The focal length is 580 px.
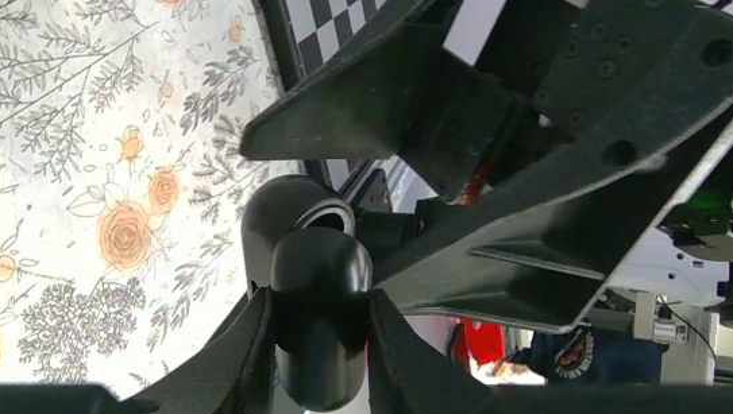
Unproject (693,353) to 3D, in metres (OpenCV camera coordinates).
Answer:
(0.551, 0.250, 1.000)

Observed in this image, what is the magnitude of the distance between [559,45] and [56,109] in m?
0.242

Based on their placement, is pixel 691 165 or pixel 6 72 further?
pixel 6 72

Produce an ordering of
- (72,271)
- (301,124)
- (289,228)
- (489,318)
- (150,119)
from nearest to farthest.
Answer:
(289,228) → (489,318) → (301,124) → (72,271) → (150,119)

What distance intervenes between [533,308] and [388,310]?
0.265 ft

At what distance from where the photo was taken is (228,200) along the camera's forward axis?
426mm

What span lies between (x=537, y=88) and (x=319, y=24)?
1.119ft

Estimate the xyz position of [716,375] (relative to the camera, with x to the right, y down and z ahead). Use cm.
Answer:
(59.7, 28.9, 101.1)

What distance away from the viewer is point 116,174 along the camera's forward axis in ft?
1.078

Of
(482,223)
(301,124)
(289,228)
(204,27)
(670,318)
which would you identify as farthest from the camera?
(670,318)

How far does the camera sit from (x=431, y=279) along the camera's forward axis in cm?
16.3

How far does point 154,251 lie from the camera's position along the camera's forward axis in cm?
35.7

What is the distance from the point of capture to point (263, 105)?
467 mm

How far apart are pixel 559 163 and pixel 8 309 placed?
25.7 cm

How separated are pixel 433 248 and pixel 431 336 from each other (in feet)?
2.513

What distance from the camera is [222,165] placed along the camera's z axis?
419 millimetres

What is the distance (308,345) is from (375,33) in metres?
0.126

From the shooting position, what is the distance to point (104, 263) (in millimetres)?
321

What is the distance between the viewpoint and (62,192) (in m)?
0.296

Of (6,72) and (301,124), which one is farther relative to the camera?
(6,72)

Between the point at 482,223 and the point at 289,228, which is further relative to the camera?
the point at 482,223

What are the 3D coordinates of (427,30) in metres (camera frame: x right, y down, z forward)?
(0.022, -0.066, 0.220)

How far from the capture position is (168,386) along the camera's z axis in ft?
0.270
